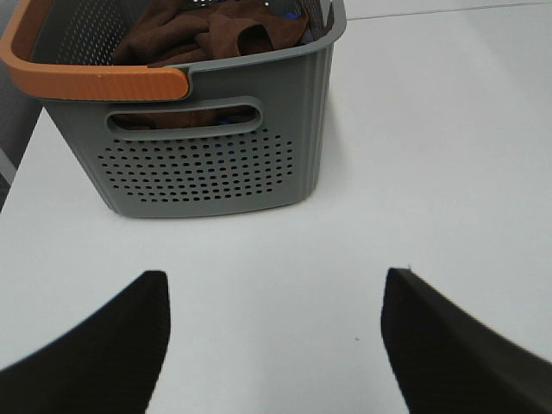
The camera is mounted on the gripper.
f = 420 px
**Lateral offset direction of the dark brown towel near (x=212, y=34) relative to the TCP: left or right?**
left

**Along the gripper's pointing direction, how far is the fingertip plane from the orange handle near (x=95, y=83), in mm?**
206 mm

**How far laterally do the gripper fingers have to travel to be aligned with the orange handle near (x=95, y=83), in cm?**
left by 12.2 cm

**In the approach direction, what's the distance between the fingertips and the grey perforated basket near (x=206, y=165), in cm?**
26.1 cm

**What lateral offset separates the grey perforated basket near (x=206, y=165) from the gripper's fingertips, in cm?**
left by 5.7 cm

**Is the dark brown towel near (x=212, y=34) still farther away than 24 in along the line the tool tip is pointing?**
no

